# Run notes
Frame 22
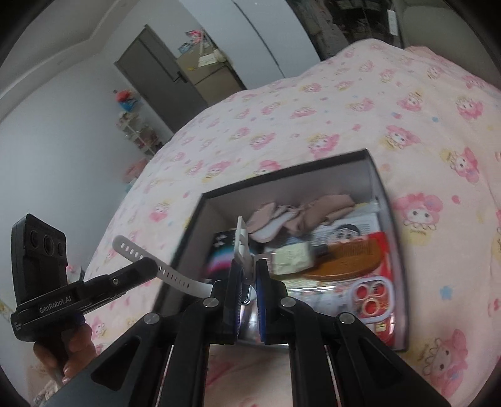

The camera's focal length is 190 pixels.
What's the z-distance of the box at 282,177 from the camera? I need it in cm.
29.2

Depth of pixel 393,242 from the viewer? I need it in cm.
15.5

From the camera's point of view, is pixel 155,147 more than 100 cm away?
yes

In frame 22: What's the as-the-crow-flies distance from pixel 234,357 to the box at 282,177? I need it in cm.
28.2

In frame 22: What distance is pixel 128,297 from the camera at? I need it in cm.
43.7

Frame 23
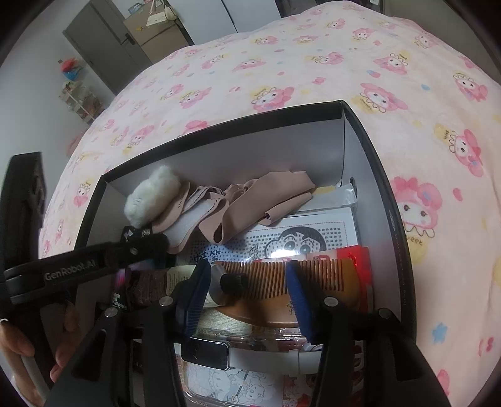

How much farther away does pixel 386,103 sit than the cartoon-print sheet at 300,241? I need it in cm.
5.4

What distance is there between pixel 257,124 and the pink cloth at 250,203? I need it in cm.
6.7

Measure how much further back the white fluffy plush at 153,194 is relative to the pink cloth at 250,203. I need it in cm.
2.6

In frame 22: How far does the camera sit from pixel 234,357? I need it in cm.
22.2

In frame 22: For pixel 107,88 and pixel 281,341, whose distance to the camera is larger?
pixel 107,88

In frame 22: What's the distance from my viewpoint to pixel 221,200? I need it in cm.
36.3

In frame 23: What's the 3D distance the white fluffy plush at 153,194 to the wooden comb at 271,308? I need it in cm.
15.8

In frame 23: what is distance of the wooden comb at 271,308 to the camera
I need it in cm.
12.5

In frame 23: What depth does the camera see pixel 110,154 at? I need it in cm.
44.0

